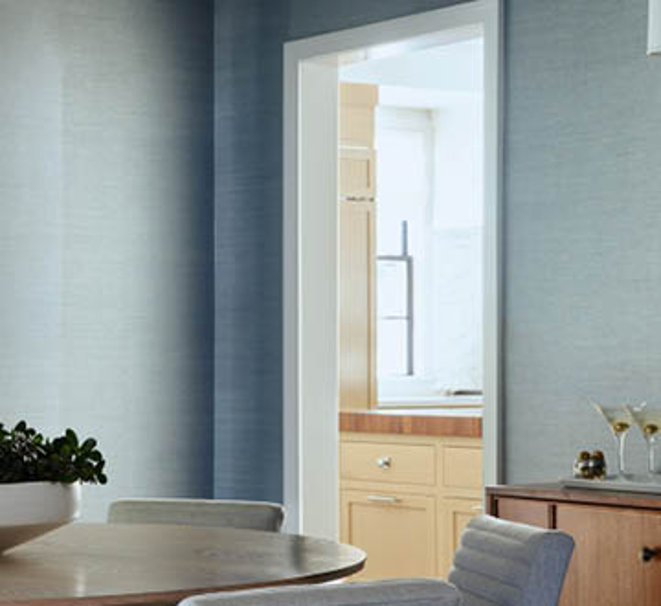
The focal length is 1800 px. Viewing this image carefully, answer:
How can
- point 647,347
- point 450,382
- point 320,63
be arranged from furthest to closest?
point 450,382 > point 320,63 > point 647,347

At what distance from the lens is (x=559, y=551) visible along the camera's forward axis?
271 cm

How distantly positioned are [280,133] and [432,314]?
2.95 meters

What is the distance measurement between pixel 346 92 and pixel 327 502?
7.53 feet

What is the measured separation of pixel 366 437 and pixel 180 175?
1.18 metres

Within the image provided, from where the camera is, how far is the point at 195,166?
5782 mm

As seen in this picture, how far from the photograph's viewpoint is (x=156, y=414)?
5668mm

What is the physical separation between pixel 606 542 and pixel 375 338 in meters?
3.41

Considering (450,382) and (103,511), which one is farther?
(450,382)

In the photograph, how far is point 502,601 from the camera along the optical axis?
275 cm

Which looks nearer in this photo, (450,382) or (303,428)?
(303,428)

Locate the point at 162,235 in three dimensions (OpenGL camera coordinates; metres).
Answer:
(-0.53, 0.21, -5.69)

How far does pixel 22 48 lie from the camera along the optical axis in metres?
5.41

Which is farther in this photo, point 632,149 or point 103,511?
point 103,511

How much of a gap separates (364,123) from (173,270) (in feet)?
6.45

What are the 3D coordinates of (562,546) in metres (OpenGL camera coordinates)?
(0.35, -0.37, -2.71)

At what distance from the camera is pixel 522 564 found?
2.71 metres

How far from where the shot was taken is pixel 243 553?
9.60 feet

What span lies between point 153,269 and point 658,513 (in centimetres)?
233

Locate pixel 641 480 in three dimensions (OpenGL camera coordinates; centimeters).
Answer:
(70, -40, -404)

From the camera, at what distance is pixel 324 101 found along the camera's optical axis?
555 centimetres

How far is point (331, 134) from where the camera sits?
5575mm

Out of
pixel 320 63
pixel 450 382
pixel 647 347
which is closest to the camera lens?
pixel 647 347
